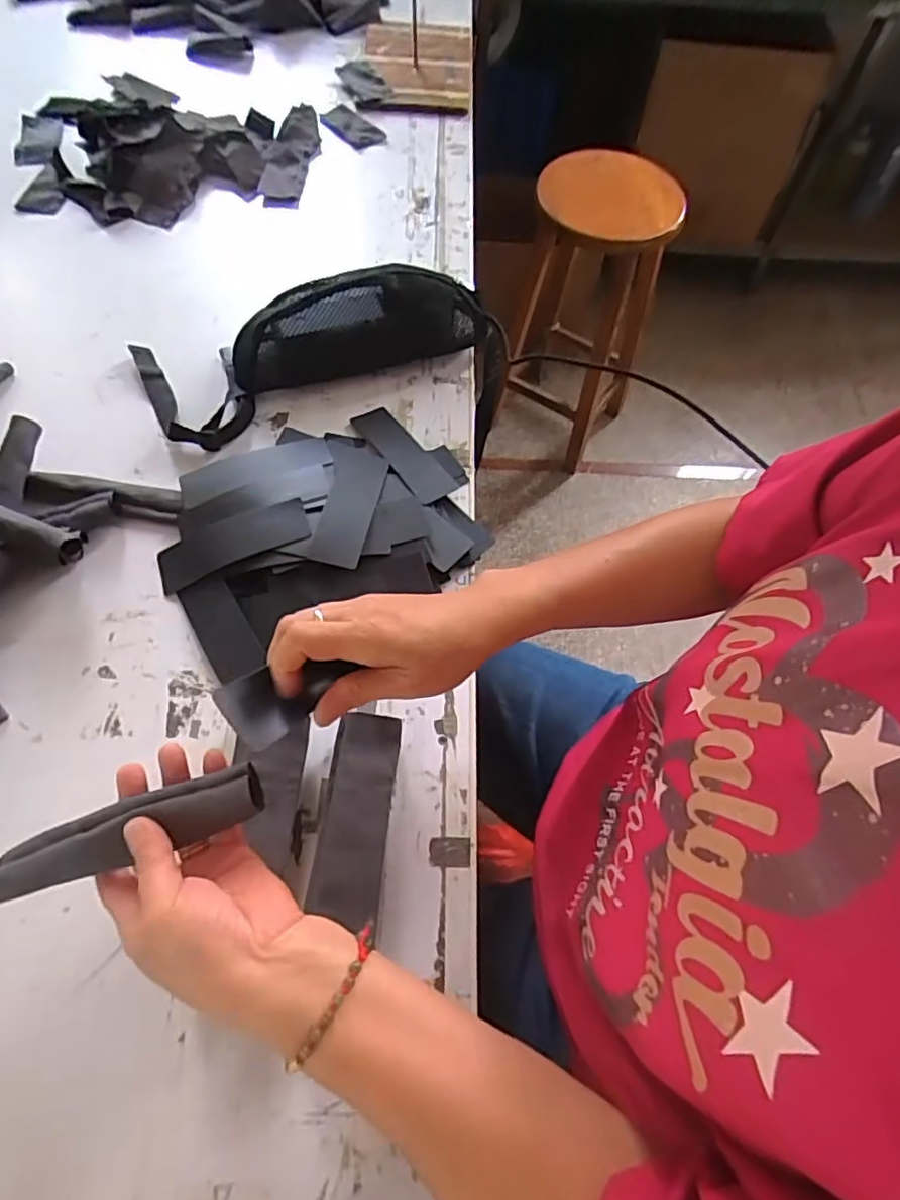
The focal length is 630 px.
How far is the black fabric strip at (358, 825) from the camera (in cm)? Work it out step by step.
Edge pixels: (376, 714), (341, 925)
Physical span: about 16.0 cm
Apparent span = sqrt((376 - 341)^2 + (925 - 714)^2) = 214 px
Distance = focal length * physical span / apparent span = 630 * 16.0 / 214 = 47.1 cm
